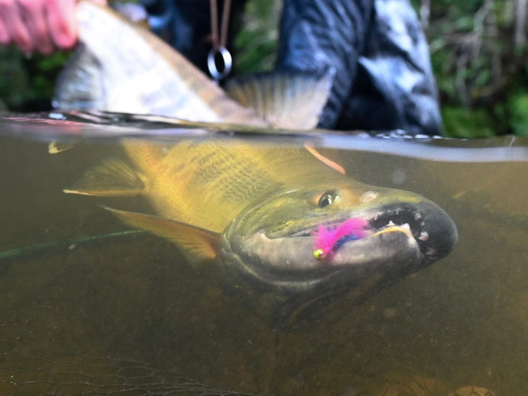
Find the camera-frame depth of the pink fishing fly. 49.3 cm
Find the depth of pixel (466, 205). 50.5 cm
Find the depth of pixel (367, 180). 51.7 cm
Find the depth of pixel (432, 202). 50.1 cm
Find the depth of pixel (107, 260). 50.6 cm
